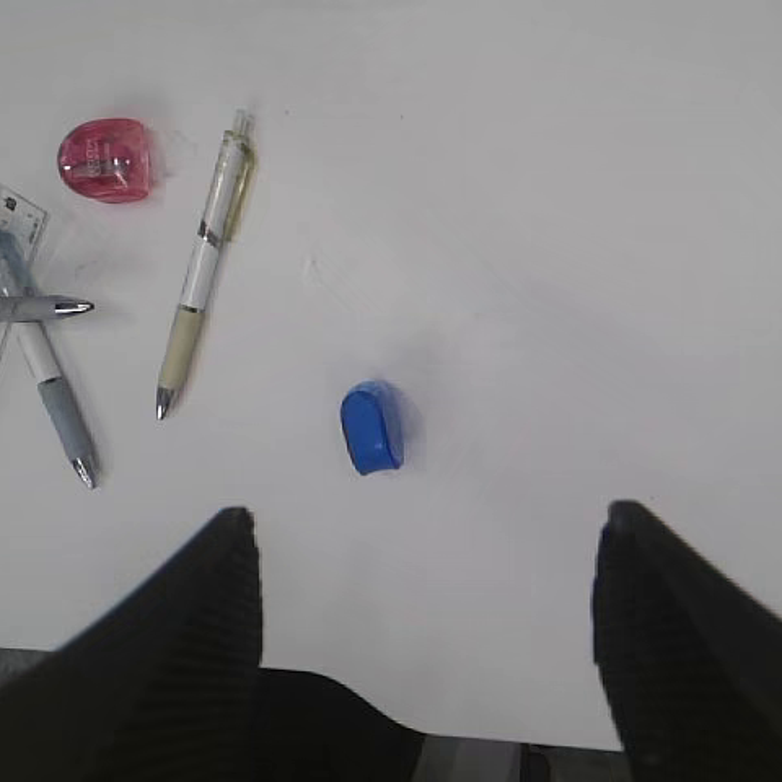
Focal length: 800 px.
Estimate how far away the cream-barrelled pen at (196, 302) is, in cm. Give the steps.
Actual span ≈ 14.4 cm
Edges: (167, 411), (248, 115)
Apparent span = √((248 − 167)² + (411 − 115)²) = 307 px
Depth = focal length × actual span ÷ apparent span = 800 × 14.4 ÷ 307 = 37.5 cm
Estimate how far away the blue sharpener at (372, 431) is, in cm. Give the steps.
Actual span ≈ 3.8 cm
Edges: (363, 384), (380, 470)
Apparent span = √((380 − 363)² + (470 − 384)²) = 88 px
Depth = focal length × actual span ÷ apparent span = 800 × 3.8 ÷ 88 = 34.5 cm
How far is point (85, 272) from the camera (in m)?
0.39
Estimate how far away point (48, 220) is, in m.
0.39
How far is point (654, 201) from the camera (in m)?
0.35
